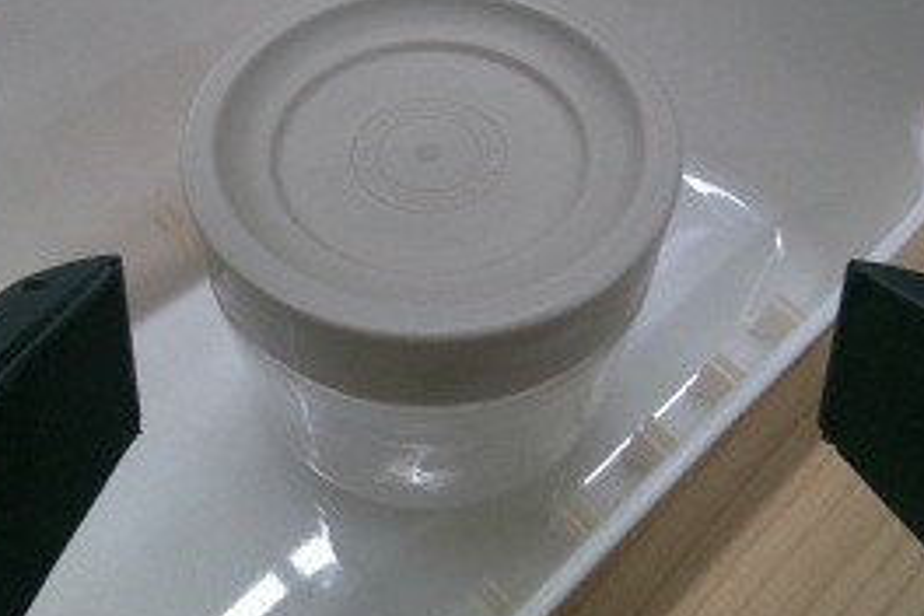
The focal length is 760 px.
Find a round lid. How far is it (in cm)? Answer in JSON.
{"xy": [432, 173], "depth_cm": 12.1}
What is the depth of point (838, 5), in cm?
17.3
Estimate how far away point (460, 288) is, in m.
0.105
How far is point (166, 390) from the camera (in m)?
0.193
